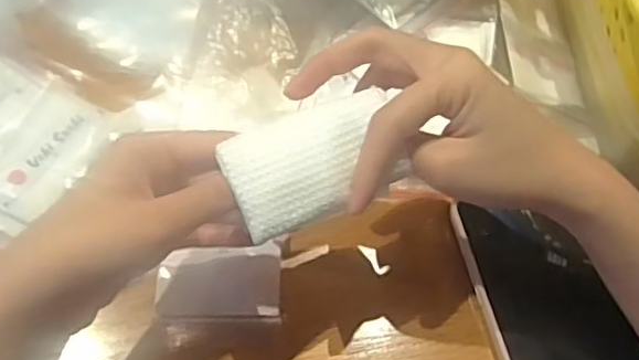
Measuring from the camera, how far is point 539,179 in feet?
0.944

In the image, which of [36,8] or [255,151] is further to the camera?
[36,8]

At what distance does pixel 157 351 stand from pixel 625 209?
9.69 inches

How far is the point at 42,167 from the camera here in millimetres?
395

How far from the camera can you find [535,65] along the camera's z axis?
0.436 m

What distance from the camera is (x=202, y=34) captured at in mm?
435

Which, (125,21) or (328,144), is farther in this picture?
(125,21)

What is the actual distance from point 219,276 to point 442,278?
0.127 meters

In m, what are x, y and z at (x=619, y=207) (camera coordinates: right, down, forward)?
(0.134, 0.012, 0.292)

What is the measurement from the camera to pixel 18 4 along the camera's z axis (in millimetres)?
474

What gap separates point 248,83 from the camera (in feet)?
1.382

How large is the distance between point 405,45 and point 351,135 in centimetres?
4.9

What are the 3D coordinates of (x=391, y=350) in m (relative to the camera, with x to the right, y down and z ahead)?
(0.039, 0.093, 0.361)

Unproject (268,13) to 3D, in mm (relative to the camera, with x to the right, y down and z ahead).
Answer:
(-33, -109, 437)

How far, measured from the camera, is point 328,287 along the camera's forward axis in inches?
14.85

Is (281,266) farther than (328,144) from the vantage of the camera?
Yes

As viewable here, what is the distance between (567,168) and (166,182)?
17.8 cm

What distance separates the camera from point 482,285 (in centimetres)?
36.7

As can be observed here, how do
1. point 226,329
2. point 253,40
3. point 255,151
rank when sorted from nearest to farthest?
1. point 255,151
2. point 226,329
3. point 253,40

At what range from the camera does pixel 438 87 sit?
0.921ft

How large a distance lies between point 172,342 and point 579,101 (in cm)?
29.4

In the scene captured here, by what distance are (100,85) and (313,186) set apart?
0.211 metres

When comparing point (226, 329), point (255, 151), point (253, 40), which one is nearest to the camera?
point (255, 151)
